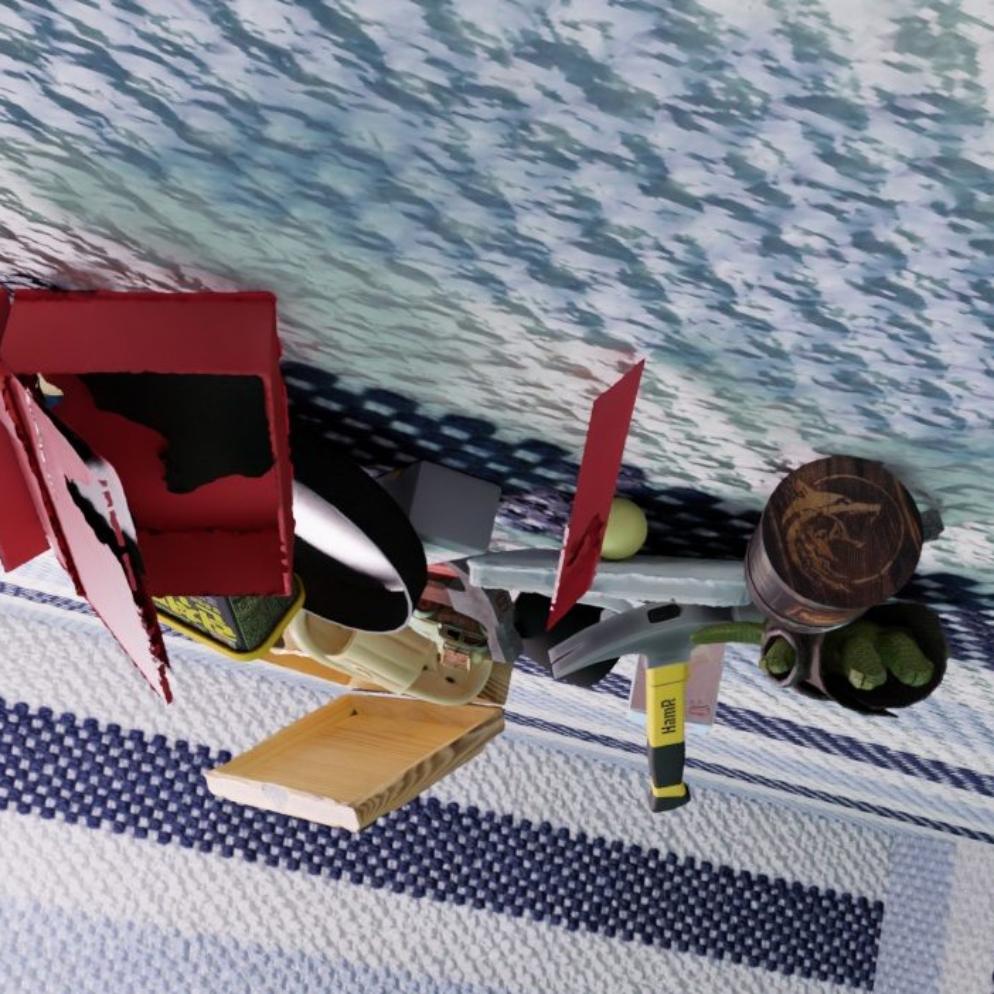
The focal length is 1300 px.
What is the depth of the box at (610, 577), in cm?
90.3
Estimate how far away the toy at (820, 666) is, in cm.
91.4
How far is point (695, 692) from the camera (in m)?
1.173
